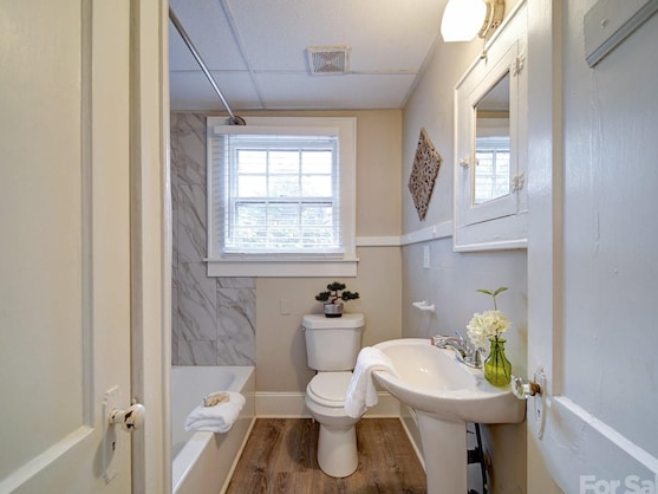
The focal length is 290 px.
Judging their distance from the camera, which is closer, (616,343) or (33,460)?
(33,460)

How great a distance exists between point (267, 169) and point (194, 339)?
1434mm

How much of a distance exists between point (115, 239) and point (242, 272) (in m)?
1.69

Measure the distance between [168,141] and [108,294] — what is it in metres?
0.40

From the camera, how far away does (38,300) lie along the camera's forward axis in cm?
41

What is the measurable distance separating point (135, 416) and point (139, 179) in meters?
0.47

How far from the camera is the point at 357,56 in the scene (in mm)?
1706

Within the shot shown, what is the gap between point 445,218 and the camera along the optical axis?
1.48m

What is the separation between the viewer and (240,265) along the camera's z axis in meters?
2.20

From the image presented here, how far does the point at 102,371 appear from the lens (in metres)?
0.51

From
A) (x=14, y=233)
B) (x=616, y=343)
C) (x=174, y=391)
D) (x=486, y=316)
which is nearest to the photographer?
(x=14, y=233)

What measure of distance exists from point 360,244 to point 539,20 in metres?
1.67

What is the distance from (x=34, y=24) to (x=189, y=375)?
87.3 inches

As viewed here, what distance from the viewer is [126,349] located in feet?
1.88

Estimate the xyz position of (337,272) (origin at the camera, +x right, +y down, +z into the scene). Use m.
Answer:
(0.06, 0.21, 2.22)

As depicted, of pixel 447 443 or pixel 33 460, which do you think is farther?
pixel 447 443

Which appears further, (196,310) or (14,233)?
(196,310)

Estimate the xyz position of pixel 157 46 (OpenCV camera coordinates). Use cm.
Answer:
(-40, -46, 68)

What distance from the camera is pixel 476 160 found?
1209mm

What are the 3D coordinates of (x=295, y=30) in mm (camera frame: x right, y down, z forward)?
(-170, -1095, 1524)

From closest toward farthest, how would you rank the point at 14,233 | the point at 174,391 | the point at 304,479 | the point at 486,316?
the point at 14,233
the point at 486,316
the point at 304,479
the point at 174,391

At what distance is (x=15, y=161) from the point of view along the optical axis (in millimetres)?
388

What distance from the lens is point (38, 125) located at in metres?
0.42
